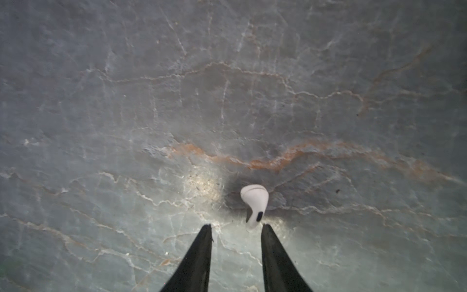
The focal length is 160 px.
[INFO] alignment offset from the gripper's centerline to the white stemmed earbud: right: 1.3cm, then up: 0.5cm
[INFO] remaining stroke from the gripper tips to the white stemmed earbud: 1.7cm
